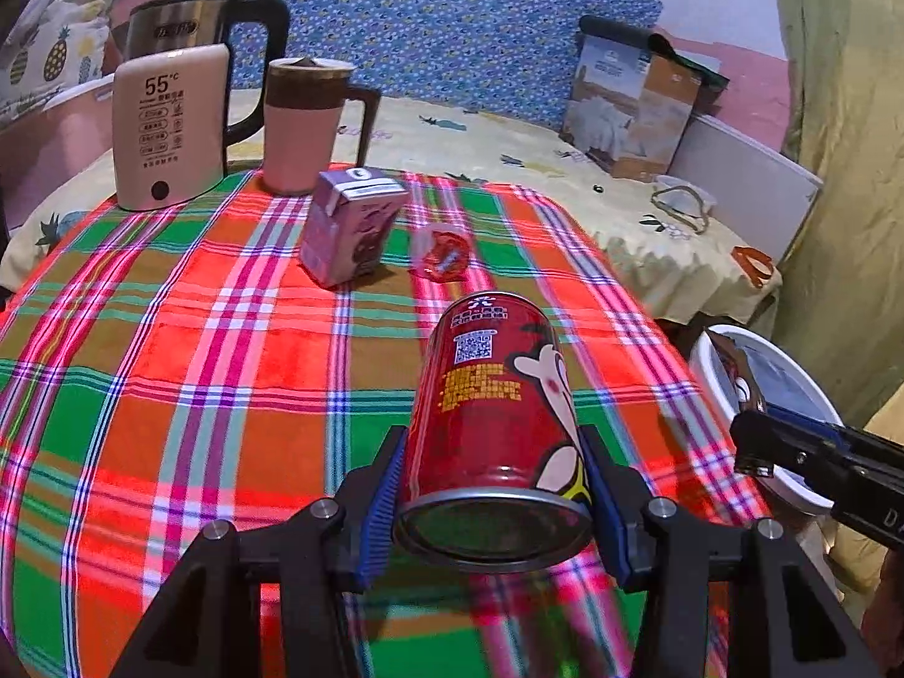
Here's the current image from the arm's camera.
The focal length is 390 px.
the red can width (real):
45 millimeters.
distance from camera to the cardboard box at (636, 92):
1039 millimeters.
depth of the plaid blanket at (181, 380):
151 millimeters.
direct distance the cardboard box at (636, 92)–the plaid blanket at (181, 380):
1374 millimeters.
